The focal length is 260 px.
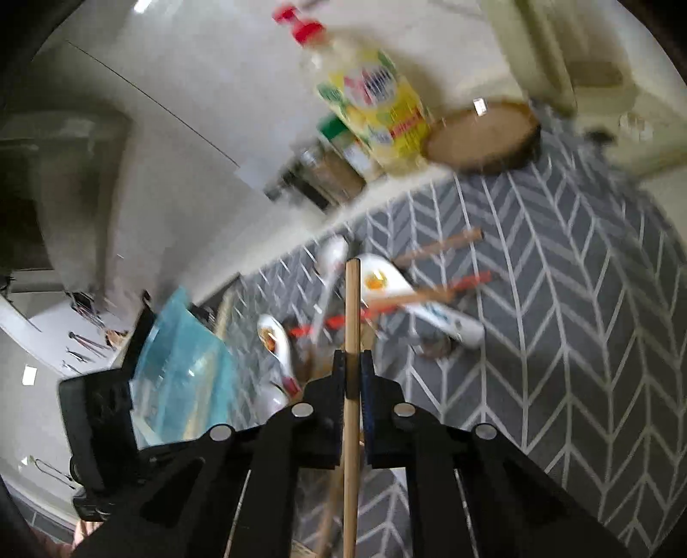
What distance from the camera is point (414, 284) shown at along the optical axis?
219 millimetres

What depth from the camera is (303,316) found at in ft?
0.986

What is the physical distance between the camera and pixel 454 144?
0.810 feet

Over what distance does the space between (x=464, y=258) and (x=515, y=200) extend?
0.073 m

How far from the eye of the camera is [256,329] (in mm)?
358

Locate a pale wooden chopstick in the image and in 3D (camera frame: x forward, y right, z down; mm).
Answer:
[352,309], at (136, 1, 9)

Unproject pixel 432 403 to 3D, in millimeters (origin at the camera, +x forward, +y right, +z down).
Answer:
(158, 55, 74)

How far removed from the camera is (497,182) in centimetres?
20.6

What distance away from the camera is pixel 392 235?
26.7cm

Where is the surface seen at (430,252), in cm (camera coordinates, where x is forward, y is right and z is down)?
(22.3, 7.1, -3.5)

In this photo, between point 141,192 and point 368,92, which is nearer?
point 368,92

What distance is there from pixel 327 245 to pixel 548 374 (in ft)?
0.862

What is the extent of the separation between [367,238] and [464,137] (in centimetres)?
17.0

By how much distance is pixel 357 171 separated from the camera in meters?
0.343

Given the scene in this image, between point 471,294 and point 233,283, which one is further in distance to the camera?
point 233,283

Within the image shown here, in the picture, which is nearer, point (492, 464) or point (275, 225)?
point (492, 464)

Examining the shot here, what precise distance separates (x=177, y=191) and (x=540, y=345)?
63.4cm

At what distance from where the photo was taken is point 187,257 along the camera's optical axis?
0.637 metres

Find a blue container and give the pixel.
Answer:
(185, 369)
